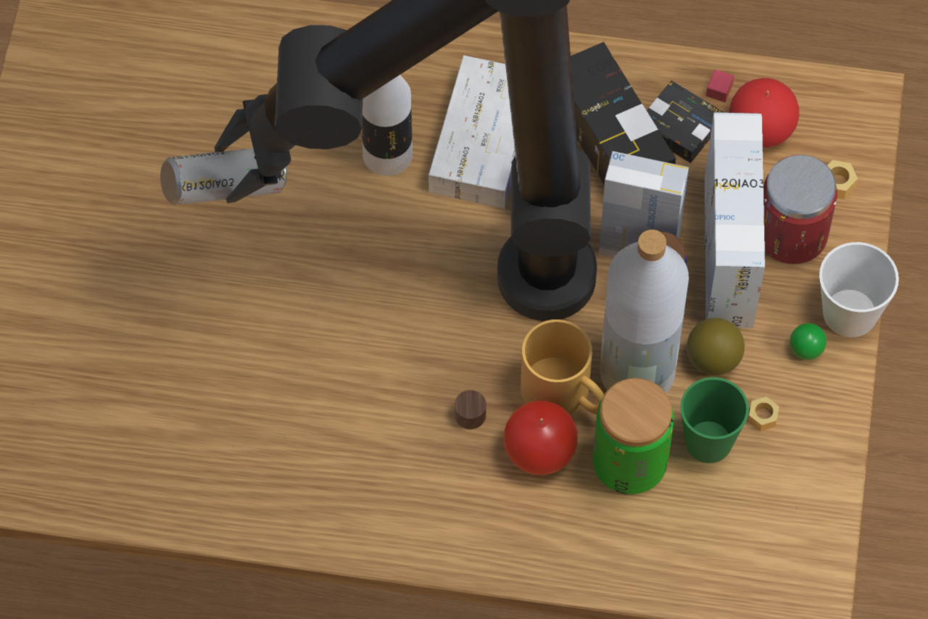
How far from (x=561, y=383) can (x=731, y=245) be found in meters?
0.25

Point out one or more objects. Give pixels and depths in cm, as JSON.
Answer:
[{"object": "box", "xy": [640, 200], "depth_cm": 345.7}, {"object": "cup", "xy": [713, 417], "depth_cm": 348.4}]

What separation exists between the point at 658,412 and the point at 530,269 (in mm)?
263

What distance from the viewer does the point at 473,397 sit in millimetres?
3478

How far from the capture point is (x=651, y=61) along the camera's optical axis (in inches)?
146.41

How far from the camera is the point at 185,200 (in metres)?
3.34

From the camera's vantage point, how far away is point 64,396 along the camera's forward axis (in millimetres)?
3510

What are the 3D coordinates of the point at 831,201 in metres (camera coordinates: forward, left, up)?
(3.492, -0.422, 0.124)

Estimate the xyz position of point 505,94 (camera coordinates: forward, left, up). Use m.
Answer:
(3.647, -0.050, 0.258)

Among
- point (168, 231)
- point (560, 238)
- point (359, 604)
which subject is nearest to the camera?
point (560, 238)

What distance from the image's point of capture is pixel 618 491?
3445 mm

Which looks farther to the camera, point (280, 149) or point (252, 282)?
point (252, 282)

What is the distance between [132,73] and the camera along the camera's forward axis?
371.1 cm

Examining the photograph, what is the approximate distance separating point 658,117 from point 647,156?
9.3cm

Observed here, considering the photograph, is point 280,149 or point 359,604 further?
point 359,604

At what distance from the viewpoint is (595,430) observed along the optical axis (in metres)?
3.39

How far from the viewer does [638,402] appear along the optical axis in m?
3.35

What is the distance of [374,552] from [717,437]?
1.333 feet
